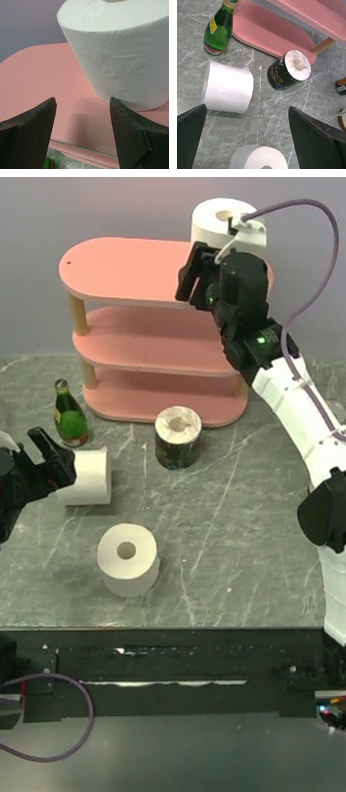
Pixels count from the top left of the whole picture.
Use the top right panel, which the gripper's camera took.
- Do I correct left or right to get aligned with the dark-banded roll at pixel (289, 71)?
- It's right for the dark-banded roll at pixel (289, 71).
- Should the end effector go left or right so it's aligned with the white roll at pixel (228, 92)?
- Going by the photo, left.
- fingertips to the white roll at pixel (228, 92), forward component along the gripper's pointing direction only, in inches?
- I'd say 4.6 inches.
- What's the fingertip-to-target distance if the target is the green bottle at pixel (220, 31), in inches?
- 10.5 inches from the fingertips.
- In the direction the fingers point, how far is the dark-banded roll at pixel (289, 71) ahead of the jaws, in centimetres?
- Roughly 22.6 centimetres.
